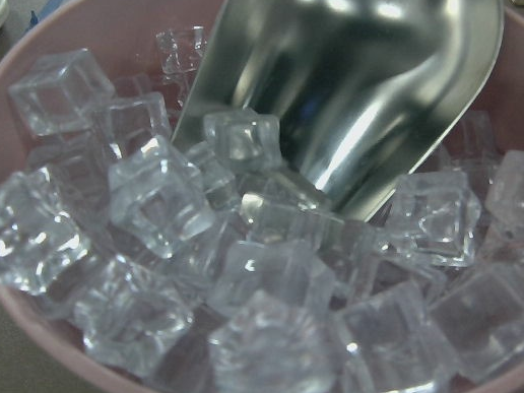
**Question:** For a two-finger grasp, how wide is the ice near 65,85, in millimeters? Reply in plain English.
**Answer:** The true width of the ice near 65,85 is 34 mm.

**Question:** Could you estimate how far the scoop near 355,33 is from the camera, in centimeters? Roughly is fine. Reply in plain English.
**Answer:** The scoop near 355,33 lies at roughly 19 cm from the camera.

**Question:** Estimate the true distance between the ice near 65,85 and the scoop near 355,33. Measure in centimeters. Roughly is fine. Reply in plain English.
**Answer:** Measured point to point, the ice near 65,85 and the scoop near 355,33 are 11 cm apart.

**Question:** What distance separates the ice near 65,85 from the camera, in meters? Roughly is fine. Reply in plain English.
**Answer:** Relative to the camera, the ice near 65,85 sits at a depth of 0.17 m.

